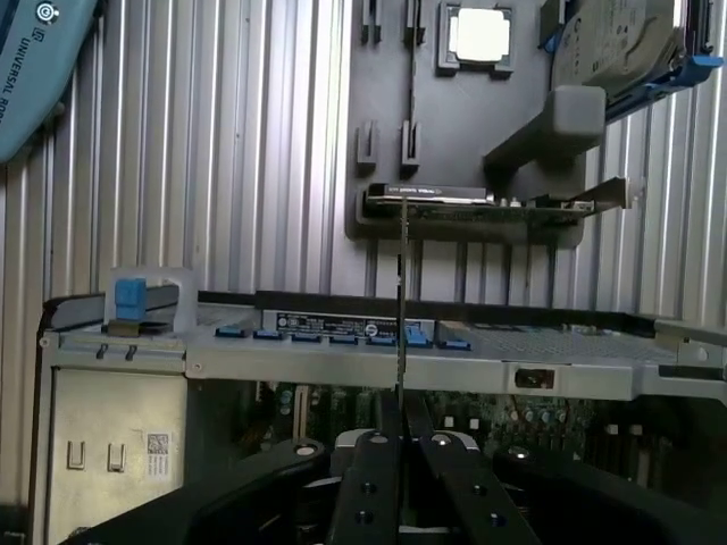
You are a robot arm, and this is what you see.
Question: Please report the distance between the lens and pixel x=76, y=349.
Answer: Somewhere near 21.8 cm.

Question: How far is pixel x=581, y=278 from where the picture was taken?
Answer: Roughly 39.4 cm from the viewpoint.

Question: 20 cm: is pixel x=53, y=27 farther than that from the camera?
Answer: Yes

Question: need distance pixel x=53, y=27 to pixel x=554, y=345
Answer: Just about 43.1 cm.

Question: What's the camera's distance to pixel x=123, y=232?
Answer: The camera is 37.9 cm from pixel x=123, y=232.

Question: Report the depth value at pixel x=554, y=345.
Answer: 28.3 cm, roughly.

